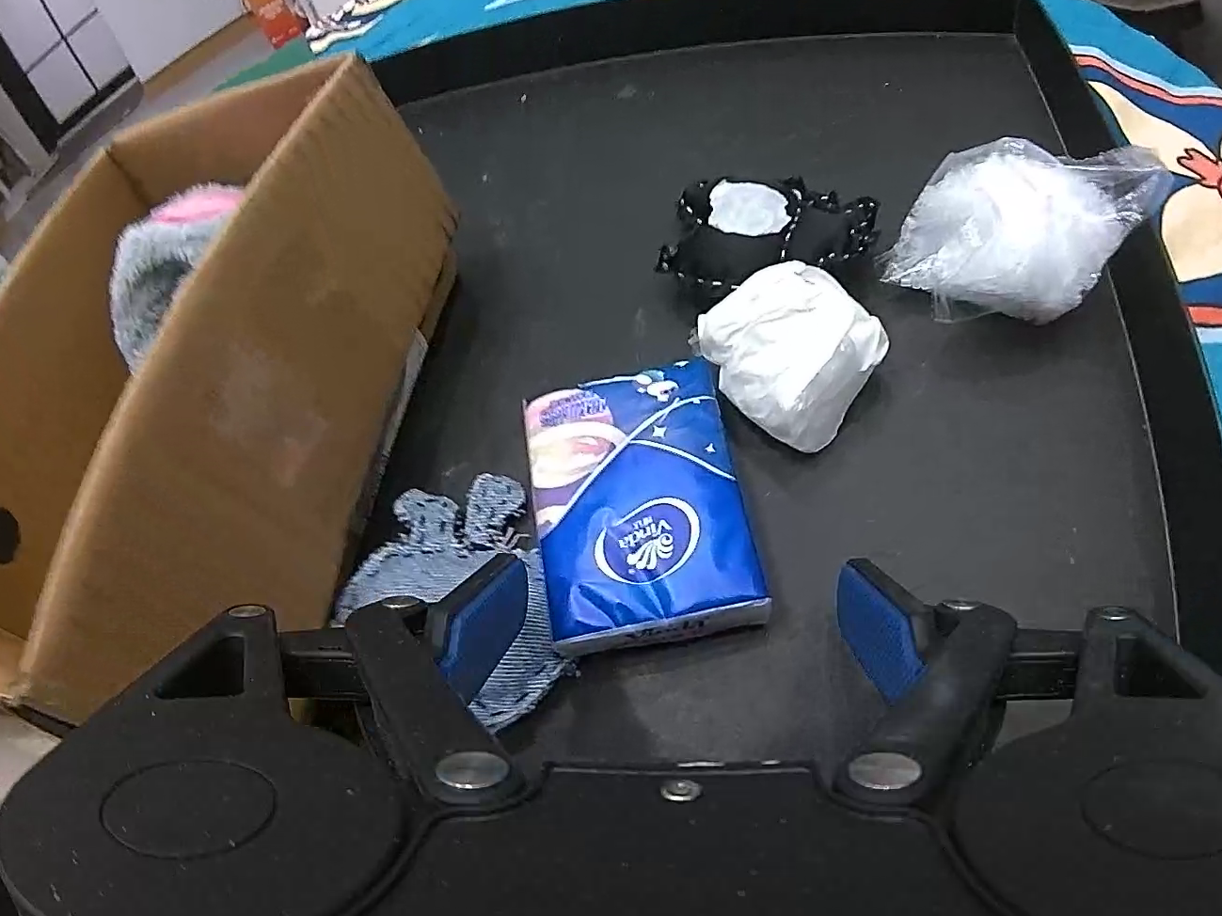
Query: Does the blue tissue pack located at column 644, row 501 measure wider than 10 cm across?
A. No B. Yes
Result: A.
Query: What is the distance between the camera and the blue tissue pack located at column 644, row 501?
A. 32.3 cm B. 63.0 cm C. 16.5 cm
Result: C.
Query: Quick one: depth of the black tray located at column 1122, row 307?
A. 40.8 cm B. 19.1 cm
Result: B.
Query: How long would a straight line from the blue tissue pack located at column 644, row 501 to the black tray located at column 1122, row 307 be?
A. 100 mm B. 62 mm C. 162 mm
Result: C.
